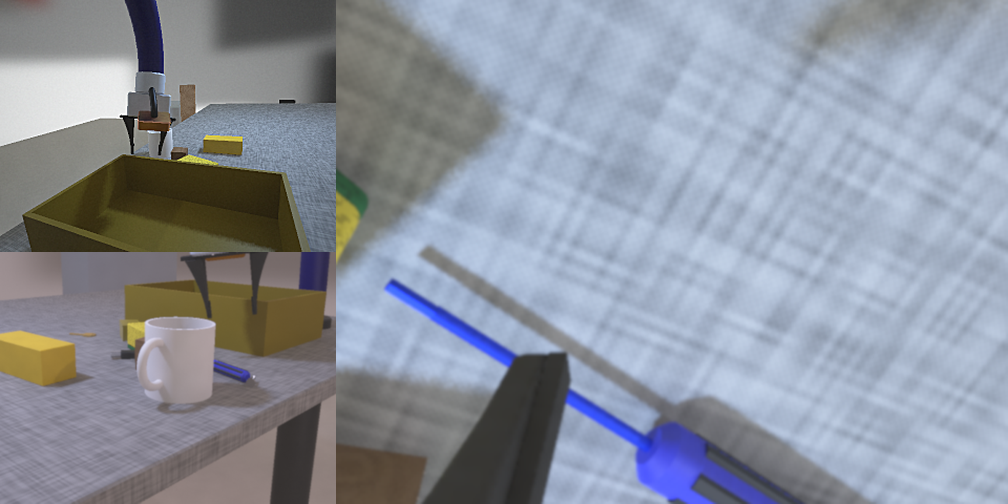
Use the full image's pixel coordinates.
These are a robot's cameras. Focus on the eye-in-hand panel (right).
From the viewpoint of this photo, the screwdriver at (715,488) is 0.18 metres away.
The scene depth at pixel (357,376) is 0.17 metres.
From the viewpoint of this photo, pixel (790,352) is 0.18 metres away.
